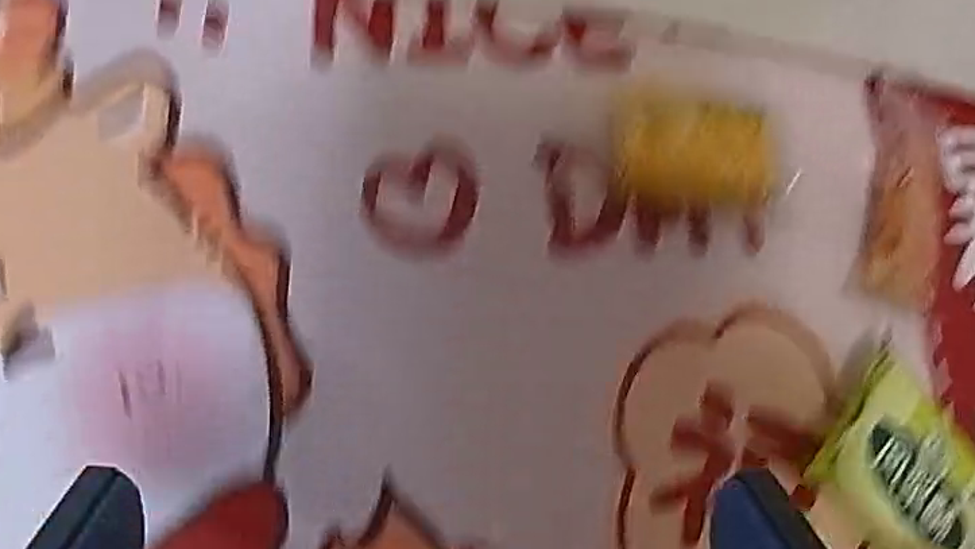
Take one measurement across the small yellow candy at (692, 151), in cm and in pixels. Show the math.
Real size: about 2.9 cm
Edge pixels: (692, 206), (694, 96)
Size in pixels = sqrt((694 - 692)^2 + (206 - 96)^2) = 110 px
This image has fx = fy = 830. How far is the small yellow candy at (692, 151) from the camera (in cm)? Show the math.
Depth = focal length * real size / size in pixels = 830 * 2.9 / 110 = 21.9 cm
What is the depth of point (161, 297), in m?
0.194
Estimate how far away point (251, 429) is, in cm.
18.6
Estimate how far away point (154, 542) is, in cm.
17.5
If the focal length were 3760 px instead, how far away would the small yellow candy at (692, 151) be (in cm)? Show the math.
Depth = focal length * real size / size in pixels = 3760 * 2.9 / 110 = 99.1 cm
